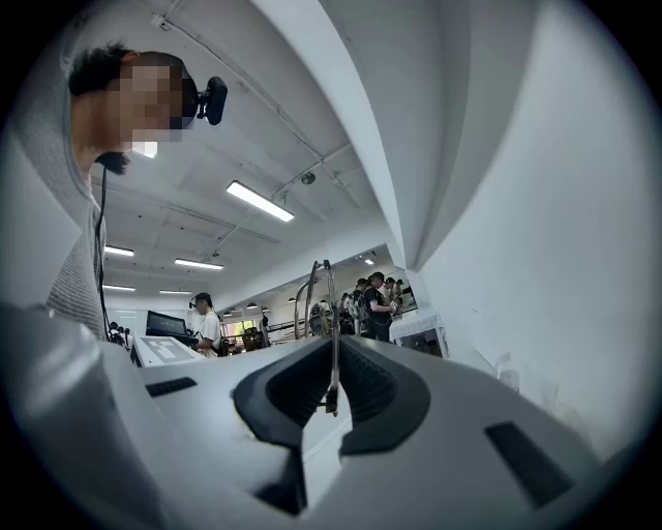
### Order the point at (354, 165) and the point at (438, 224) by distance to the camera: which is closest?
point at (438, 224)

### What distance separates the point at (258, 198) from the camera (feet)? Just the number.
6.3

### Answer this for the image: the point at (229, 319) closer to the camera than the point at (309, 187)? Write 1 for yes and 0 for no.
0

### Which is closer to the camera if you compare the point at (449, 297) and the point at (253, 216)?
point at (449, 297)

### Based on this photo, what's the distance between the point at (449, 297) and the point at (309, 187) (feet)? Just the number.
8.2

